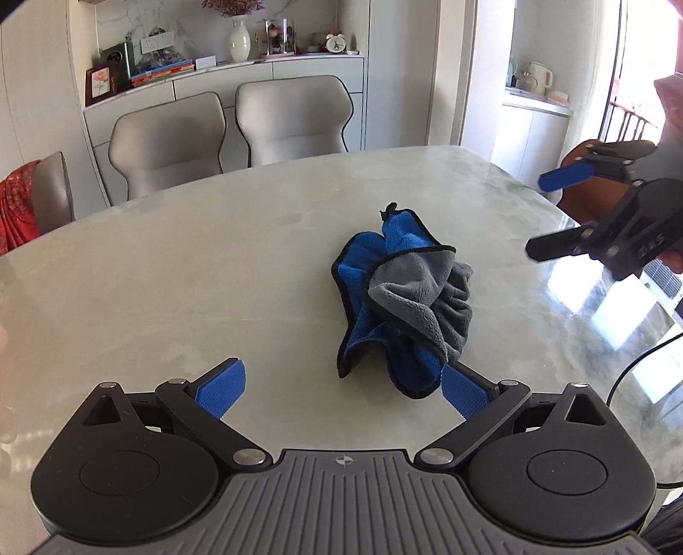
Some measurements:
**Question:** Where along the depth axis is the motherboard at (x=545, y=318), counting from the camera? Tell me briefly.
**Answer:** I can't find the motherboard in this picture.

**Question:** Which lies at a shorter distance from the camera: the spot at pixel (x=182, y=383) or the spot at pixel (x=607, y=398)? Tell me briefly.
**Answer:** Closer: the spot at pixel (x=182, y=383)

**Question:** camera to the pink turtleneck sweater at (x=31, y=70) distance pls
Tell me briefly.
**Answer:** I don't see a pink turtleneck sweater.

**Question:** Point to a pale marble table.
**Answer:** (x=170, y=265)

